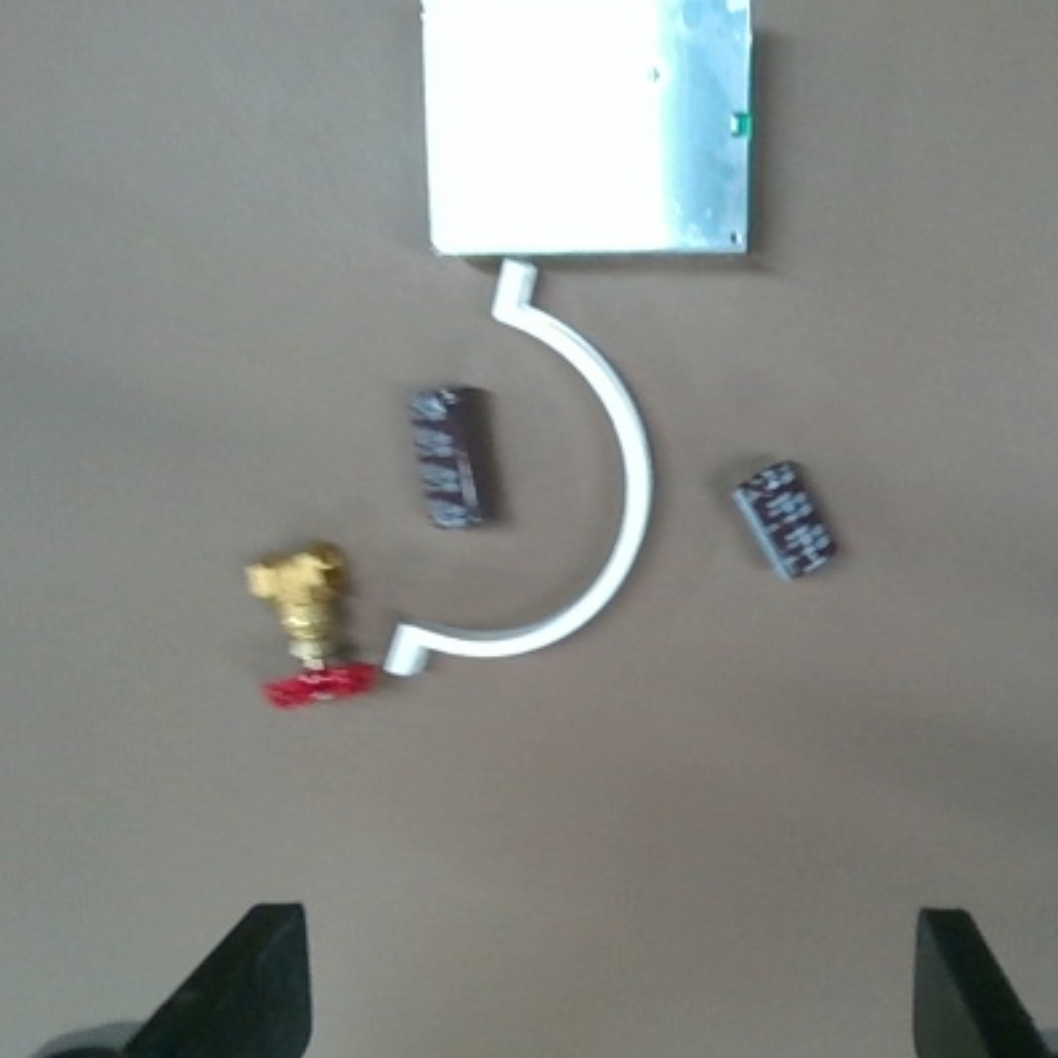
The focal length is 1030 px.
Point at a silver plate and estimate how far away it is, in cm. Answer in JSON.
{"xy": [588, 110], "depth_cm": 40.7}
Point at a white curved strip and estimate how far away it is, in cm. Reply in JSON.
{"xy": [416, 641], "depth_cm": 48.5}
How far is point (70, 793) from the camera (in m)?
0.54
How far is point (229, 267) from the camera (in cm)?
47.2
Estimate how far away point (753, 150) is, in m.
0.44
